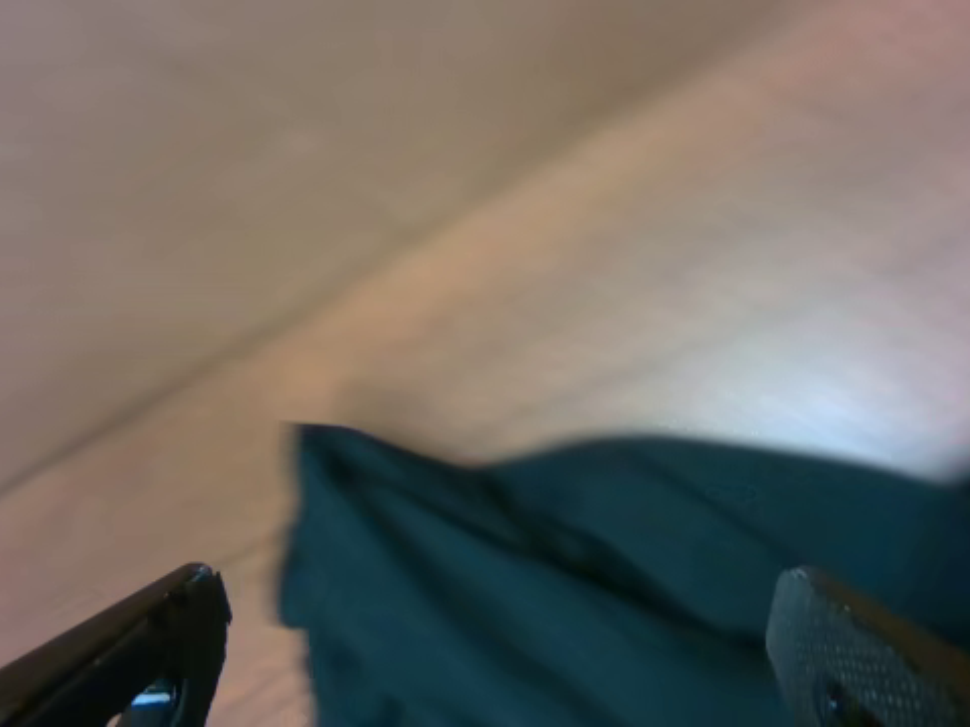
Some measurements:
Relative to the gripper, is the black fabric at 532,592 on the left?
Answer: No.
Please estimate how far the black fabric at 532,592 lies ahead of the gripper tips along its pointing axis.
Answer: I'd say 185 millimetres.
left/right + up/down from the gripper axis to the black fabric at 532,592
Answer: The gripper should go 17 millimetres right and 177 millimetres down.
